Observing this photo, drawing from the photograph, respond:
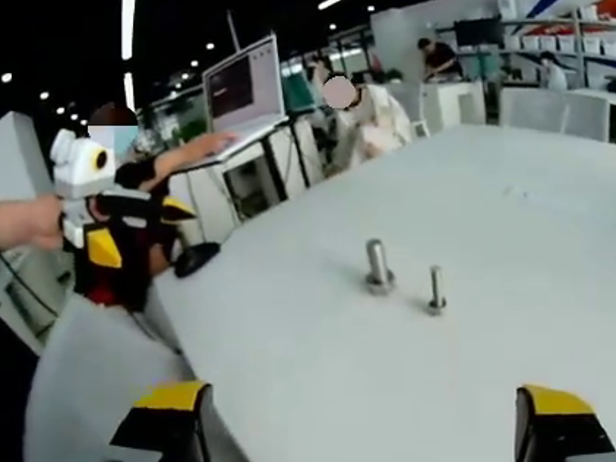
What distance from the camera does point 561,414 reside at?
6.2 cm

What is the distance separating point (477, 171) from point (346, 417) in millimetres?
593

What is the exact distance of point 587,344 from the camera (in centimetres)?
18.9

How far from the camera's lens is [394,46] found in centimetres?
378.7

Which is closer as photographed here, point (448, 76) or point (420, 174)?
point (420, 174)

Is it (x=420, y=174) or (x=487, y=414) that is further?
(x=420, y=174)

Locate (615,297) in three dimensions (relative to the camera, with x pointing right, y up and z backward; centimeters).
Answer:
(33.9, -6.7, -21.2)

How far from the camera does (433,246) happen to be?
411mm

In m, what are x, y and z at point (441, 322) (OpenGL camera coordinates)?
(0.136, -0.094, -0.289)

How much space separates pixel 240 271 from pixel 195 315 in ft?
0.362

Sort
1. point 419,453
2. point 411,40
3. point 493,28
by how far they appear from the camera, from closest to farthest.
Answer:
point 419,453, point 493,28, point 411,40

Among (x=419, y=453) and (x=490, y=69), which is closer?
(x=419, y=453)

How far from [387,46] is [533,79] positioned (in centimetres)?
209.3

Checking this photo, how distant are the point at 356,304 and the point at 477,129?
940 mm

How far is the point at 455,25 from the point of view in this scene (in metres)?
2.707

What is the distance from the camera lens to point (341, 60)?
417.8 centimetres

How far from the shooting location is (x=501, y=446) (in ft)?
0.508

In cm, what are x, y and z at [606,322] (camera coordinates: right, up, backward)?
(30.0, -8.8, -19.6)

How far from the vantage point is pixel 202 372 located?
1.060 ft

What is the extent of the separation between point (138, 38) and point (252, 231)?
4.588 metres

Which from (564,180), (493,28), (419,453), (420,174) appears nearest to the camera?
(419,453)

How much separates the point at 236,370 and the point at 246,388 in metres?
0.031

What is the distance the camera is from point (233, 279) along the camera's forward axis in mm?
487
